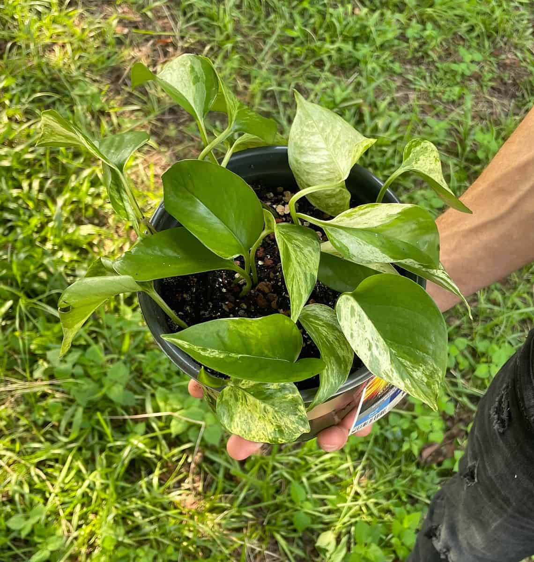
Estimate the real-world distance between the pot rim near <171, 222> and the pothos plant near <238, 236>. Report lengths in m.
About 0.078 m
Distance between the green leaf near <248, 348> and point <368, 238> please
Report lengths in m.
About 0.083 m
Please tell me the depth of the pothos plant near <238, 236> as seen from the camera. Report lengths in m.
About 0.449 m
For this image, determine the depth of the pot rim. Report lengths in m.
About 0.512 m
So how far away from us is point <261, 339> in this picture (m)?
About 0.414 m
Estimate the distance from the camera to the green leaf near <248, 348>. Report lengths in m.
About 0.413 m
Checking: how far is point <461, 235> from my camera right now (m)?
About 0.618 m
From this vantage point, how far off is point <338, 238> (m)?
About 0.424 m
